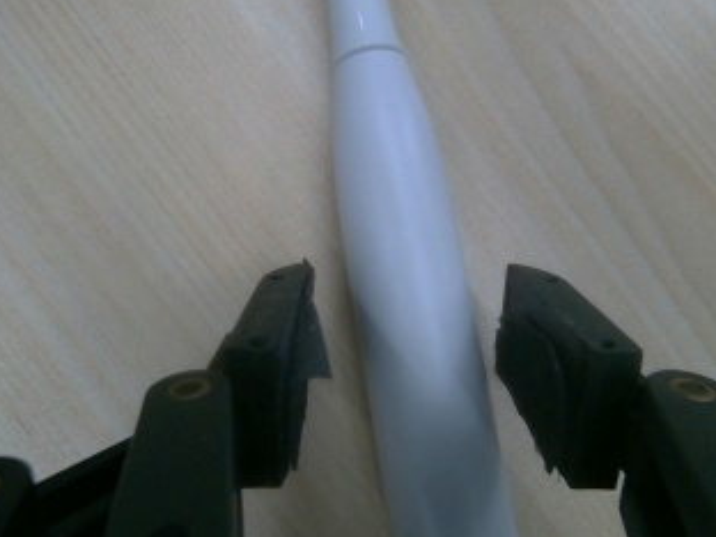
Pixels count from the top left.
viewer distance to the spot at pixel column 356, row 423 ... 12.3cm.
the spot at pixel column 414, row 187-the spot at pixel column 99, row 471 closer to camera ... The spot at pixel column 99, row 471.
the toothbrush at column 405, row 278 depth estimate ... 9.2cm.
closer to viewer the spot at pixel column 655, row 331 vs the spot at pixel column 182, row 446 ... The spot at pixel column 182, row 446.
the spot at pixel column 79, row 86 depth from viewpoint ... 12.3cm.
